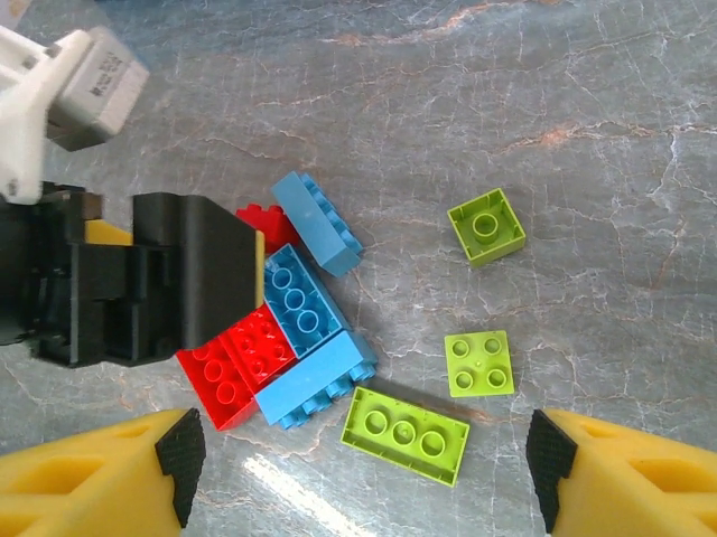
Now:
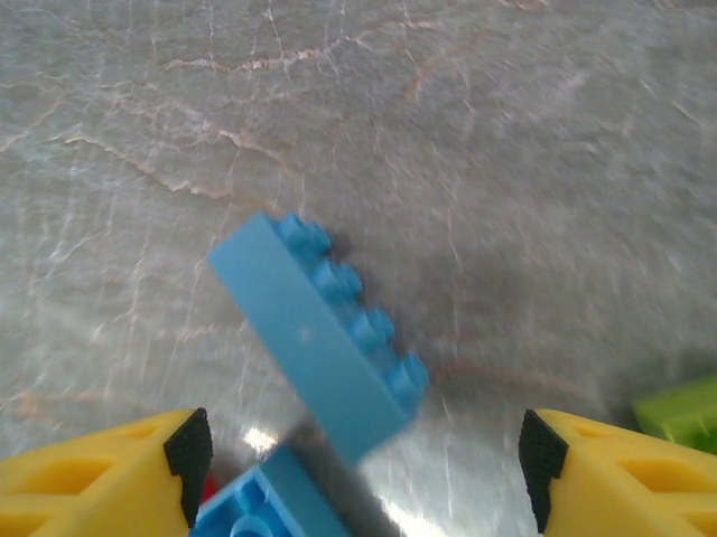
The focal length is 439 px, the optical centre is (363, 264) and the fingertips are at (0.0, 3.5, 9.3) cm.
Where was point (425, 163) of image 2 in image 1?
[369, 136]
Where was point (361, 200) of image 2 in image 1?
[341, 154]
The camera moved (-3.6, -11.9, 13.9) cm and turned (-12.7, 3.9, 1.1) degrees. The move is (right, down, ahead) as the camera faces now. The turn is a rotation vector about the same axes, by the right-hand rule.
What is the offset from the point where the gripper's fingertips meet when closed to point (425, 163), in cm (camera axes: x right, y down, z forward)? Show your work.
In image 1: (369, 136)
Lens distortion: small
Corrected for the turn = (369, 136) rotated by (12.7, -3.9, -1.1) degrees = (334, 21)
Disparity in y = 21 - 163 = -142 px
Pixels from centre = 21 - 264 = -243 px
Depth = (focal length * move down - pixels from centre * move ahead) / disparity = (439 * (-11.9) - (-243) * 13.9) / (-142) = (-5224.1 - (-3377.7)) / (-142) = -1846.4 / (-142) = 13.0 cm
Right of the camera = (x - centre x) * depth / focal length = (425 - 363) * 13.0 / 439 = 1.8 cm
Down from the camera = (y - centre y) * depth / focal length = (163 - 264) * 13.0 / 439 = -3.0 cm
From the fingertips = (right, down, depth) - fingertips = (1.8, -3.0, 13.0) - (0.0, 3.5, 9.3) = (1.8, -6.5, 3.7) cm
If I closed now, would that point be between the fingertips? no
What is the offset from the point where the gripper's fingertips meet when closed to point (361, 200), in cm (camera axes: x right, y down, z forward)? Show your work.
In image 1: (341, 154)
Lens distortion: small
Corrected for the turn = (341, 154) rotated by (12.7, -3.9, -1.1) degrees = (304, 42)
Disparity in y = 42 - 200 = -158 px
Pixels from centre = 42 - 264 = -222 px
Depth = (focal length * move down - pixels from centre * move ahead) / disparity = (439 * (-11.9) - (-222) * 13.9) / (-158) = (-5224.1 - (-3085.8)) / (-158) = -2138.3 / (-158) = 13.5 cm
Right of the camera = (x - centre x) * depth / focal length = (361 - 363) * 13.5 / 439 = -0.1 cm
Down from the camera = (y - centre y) * depth / focal length = (200 - 264) * 13.5 / 439 = -2.0 cm
From the fingertips = (right, down, depth) - fingertips = (-0.1, -2.0, 13.5) - (0.0, 3.5, 9.3) = (-0.1, -5.5, 4.2) cm
If I closed now, would that point be between the fingertips? no
